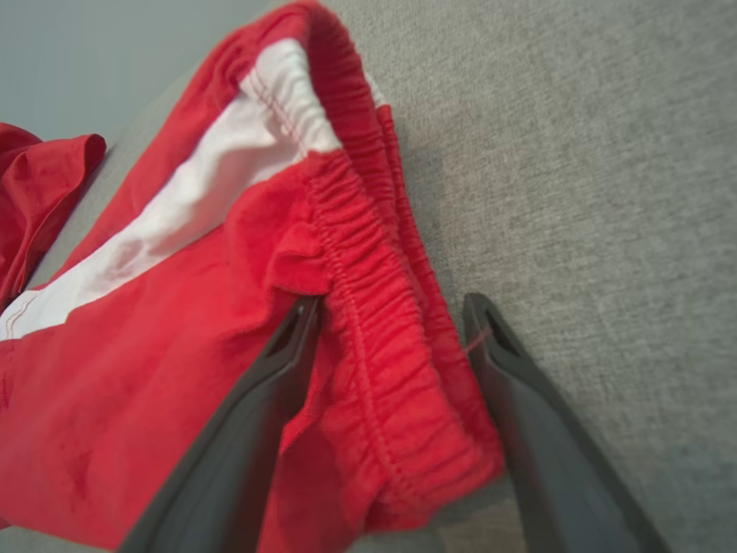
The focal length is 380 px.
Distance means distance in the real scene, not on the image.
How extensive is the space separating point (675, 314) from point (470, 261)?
44 millimetres

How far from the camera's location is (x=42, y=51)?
23.10 inches

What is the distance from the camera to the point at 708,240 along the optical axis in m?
0.07

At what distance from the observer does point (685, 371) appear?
0.222ft

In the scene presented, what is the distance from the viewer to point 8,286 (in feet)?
1.05

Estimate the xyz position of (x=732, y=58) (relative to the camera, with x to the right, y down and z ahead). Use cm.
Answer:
(8.1, -4.8, 7.8)

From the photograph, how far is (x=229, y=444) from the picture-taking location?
0.07m

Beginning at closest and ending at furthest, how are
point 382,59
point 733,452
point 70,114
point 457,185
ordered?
point 733,452 → point 457,185 → point 382,59 → point 70,114

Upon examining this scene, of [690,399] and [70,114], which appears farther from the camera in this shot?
[70,114]

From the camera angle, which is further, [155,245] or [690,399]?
[155,245]

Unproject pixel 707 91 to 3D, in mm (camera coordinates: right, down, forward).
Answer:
(75, -41, 79)

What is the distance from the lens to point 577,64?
9.8 cm

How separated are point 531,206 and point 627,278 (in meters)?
0.03

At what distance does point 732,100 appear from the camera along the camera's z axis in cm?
7.6

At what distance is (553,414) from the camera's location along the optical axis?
67 mm

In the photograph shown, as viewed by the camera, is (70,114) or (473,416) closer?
(473,416)

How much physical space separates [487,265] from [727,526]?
0.212 feet

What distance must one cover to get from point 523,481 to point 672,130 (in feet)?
0.27

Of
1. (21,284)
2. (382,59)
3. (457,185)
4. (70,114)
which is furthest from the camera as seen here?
(70,114)

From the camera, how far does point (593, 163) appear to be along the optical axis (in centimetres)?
8.7

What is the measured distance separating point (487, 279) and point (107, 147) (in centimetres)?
39.4

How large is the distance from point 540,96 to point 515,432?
3.40 inches

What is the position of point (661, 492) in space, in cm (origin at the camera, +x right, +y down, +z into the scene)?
(5.3, 3.9, 6.5)
